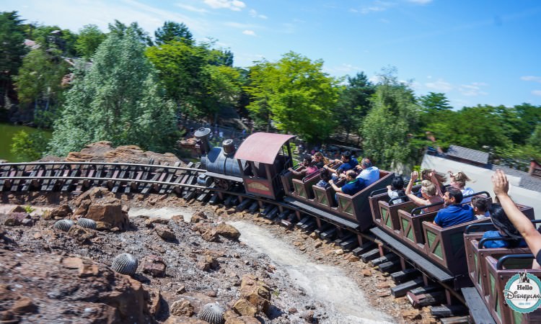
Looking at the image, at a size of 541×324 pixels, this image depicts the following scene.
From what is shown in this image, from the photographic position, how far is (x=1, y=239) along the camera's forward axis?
6.01 meters

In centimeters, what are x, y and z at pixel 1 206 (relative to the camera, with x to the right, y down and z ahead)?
(-1222, 201, 1833)

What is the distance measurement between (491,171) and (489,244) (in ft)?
66.2

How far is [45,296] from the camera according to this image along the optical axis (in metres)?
4.80

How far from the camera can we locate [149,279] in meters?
7.32

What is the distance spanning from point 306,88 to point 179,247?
27332 millimetres

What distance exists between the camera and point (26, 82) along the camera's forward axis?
45.9m

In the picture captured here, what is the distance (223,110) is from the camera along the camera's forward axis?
48.9 metres

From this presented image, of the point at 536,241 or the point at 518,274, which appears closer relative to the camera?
the point at 536,241

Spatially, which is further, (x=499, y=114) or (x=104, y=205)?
(x=499, y=114)

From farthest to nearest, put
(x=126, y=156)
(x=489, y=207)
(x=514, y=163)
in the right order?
(x=514, y=163), (x=126, y=156), (x=489, y=207)

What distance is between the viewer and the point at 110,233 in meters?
9.57

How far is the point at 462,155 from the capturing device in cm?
2817

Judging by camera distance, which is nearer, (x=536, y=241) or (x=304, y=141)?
(x=536, y=241)

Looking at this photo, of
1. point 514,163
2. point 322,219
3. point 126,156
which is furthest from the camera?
point 514,163

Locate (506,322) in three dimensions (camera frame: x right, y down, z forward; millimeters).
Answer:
(3026, 2071, 5191)

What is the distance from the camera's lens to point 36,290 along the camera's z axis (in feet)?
15.9

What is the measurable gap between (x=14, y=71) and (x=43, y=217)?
4806 centimetres

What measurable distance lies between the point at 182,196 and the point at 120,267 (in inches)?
417

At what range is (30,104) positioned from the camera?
161 feet

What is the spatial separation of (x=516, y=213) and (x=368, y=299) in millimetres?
6378

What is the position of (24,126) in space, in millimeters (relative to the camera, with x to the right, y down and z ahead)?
(-29756, -4313, 48812)

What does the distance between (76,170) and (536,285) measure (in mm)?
19039
